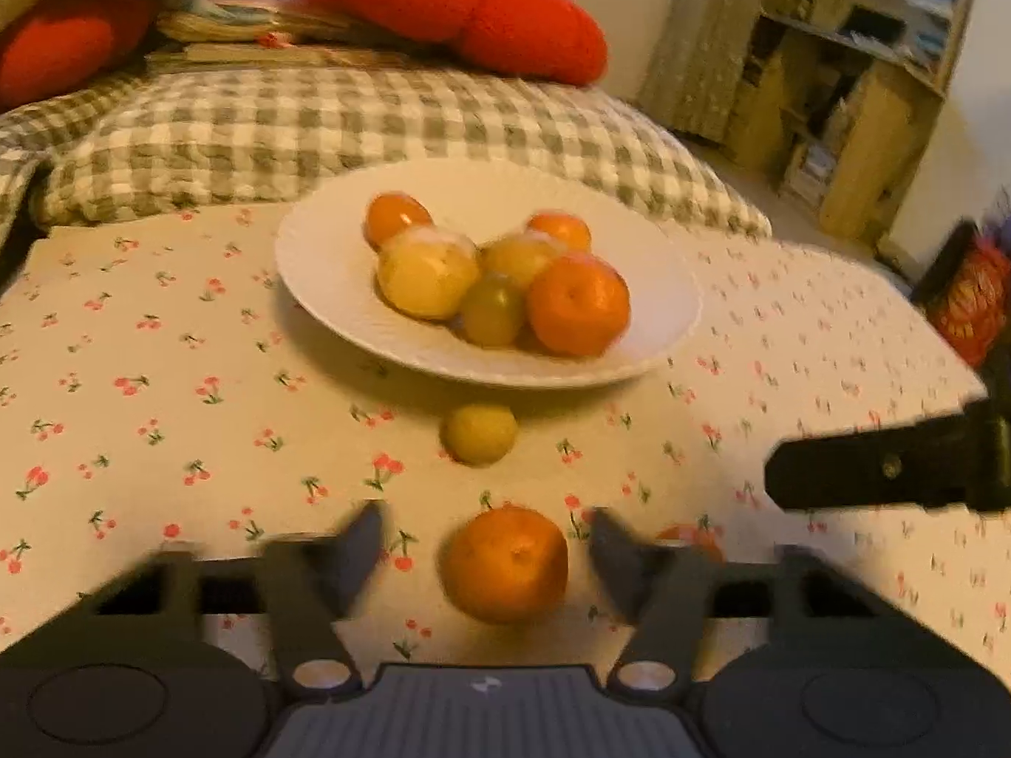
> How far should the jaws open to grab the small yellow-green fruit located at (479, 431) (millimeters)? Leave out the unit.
28
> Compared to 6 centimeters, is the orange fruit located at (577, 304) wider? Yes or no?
No
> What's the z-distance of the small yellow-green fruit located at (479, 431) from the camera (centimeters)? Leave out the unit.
20.7
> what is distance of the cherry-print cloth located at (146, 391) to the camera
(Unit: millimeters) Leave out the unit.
214
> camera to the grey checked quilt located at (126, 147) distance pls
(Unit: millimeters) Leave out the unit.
287
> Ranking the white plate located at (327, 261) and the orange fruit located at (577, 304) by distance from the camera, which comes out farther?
white plate
